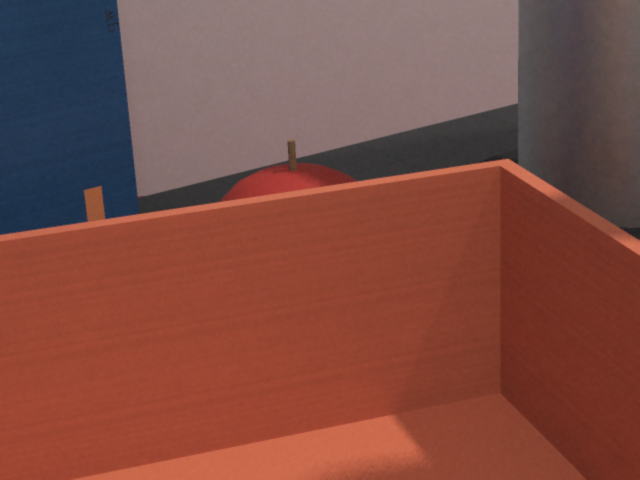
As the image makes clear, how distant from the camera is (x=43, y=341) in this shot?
1.123ft

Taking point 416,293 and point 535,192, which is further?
point 416,293

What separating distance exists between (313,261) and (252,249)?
1.8 cm

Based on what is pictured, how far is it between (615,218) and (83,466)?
190 mm

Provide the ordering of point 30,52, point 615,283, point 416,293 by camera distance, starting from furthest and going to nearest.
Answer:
1. point 416,293
2. point 30,52
3. point 615,283

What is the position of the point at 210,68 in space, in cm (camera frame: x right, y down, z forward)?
(-26.7, -41.9, 317.5)

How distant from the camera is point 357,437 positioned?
14.65 inches

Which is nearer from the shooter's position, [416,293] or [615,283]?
[615,283]

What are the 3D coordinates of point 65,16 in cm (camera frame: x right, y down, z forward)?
(-6.9, -6.0, 35.0)

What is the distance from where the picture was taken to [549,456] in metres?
0.357

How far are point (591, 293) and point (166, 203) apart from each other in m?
0.292

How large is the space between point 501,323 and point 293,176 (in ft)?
0.284

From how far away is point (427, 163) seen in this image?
0.617 metres

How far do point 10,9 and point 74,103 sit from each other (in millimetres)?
32

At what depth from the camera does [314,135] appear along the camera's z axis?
3.234m

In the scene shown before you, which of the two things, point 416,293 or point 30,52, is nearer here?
point 30,52

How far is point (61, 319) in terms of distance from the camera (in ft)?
1.122

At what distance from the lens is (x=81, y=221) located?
37.0 cm

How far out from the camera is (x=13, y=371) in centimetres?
34.3

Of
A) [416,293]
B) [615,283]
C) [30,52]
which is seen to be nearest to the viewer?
[615,283]

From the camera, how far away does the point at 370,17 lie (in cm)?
312.7

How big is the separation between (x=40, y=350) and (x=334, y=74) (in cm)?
287.0

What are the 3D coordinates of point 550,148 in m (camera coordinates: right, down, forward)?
(0.077, -0.031, 0.435)
